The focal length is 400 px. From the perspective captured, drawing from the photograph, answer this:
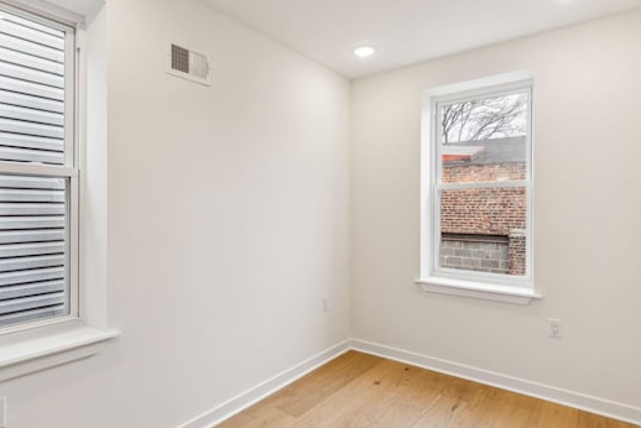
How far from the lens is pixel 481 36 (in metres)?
2.81

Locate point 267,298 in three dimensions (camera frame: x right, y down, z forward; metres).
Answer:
(-0.37, 0.59, 2.75)

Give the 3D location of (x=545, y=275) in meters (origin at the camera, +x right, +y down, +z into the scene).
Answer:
(1.50, 0.41, 2.79)

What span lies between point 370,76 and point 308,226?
4.81 ft

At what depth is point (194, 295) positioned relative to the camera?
223cm

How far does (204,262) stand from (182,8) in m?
1.43

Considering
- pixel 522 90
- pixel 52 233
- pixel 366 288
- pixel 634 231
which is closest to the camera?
pixel 52 233

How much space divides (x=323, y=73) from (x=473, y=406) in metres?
2.68

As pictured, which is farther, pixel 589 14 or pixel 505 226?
pixel 505 226

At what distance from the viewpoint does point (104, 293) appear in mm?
1813

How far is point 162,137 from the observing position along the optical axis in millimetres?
2042

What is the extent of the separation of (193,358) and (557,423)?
86.5 inches

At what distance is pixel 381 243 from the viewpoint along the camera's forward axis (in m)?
3.49

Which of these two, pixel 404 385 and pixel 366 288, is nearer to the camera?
pixel 404 385

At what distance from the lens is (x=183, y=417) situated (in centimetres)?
217

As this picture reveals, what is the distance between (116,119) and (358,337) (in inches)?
107

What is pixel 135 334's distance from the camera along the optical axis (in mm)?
1933

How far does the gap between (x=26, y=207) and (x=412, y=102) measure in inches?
109

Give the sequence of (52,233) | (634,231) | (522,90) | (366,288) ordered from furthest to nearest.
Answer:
(366,288) → (522,90) → (634,231) → (52,233)

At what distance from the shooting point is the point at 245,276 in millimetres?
2569

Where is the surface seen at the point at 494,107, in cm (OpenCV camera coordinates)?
(134, -83, 318)

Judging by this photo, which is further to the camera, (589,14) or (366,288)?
(366,288)

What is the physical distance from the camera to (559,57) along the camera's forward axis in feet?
8.91
